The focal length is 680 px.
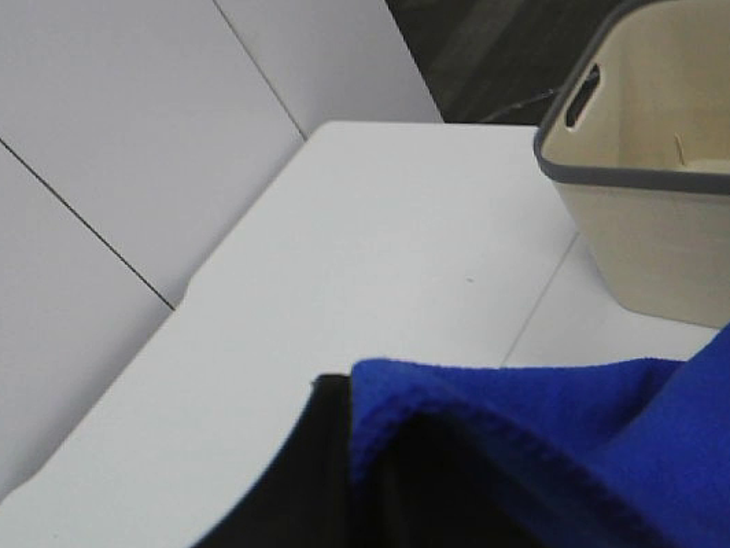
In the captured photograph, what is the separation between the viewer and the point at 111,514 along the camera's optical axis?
85.6cm

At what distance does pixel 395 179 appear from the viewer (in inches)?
40.98

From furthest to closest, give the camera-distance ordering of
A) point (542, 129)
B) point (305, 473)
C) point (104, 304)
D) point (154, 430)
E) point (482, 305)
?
point (104, 304), point (154, 430), point (482, 305), point (542, 129), point (305, 473)

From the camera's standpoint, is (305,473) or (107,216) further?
(107,216)

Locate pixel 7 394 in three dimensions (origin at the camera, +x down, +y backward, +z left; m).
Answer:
(0.169, -0.961, 0.503)

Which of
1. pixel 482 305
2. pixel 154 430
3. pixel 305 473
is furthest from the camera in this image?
pixel 154 430

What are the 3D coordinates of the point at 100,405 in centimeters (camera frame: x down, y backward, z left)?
(19.5, -101.5, 39.3)

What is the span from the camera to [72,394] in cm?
103.2

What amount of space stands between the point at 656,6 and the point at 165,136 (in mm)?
711

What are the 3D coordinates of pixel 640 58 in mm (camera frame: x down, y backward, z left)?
(-220, -691, -280)

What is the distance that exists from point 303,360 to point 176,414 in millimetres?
198

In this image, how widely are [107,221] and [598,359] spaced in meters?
0.716

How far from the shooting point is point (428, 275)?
0.868 metres

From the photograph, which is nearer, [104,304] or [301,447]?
[301,447]

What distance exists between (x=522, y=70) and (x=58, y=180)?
1836mm

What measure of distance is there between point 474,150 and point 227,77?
430mm

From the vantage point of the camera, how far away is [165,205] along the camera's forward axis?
3.515 ft

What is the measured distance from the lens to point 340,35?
1290 millimetres

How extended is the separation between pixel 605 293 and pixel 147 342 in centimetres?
69.6

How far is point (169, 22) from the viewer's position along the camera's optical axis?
1.012m

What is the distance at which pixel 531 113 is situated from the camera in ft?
7.191

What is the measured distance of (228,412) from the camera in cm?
87.6

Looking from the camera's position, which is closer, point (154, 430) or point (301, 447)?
point (301, 447)
